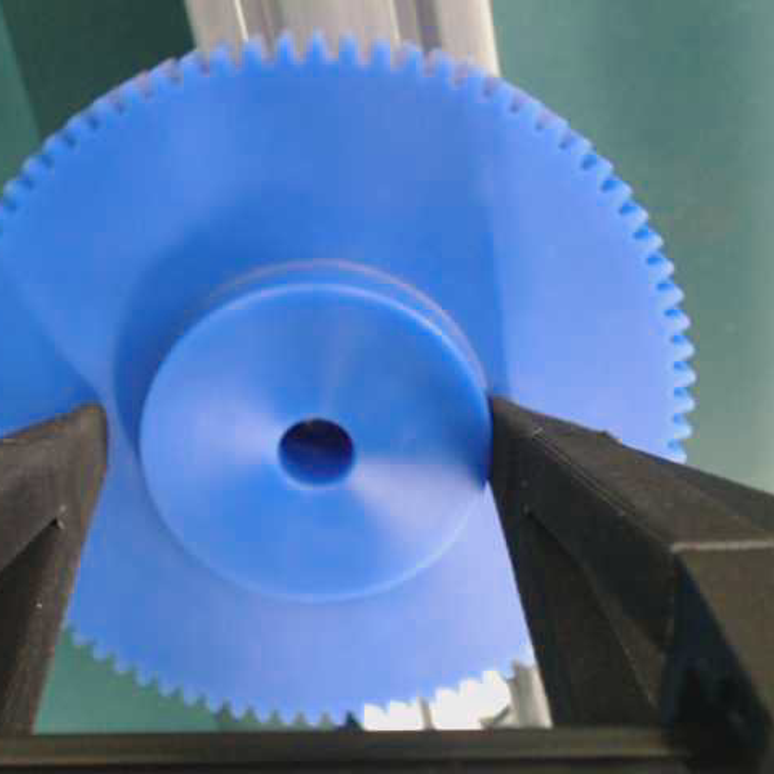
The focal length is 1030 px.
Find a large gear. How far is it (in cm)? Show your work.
Pixel: (286, 257)
Edges: (84, 641), (527, 96)
Apparent span = sqrt((527 - 84)^2 + (641 - 96)^2) = 702 px
True span ≈ 12.0 cm
Depth = focal length * true span / apparent span = 1030 * 12.0 / 702 = 17.6 cm
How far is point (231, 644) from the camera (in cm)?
18.2
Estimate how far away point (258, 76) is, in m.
0.149
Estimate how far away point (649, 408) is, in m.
0.168
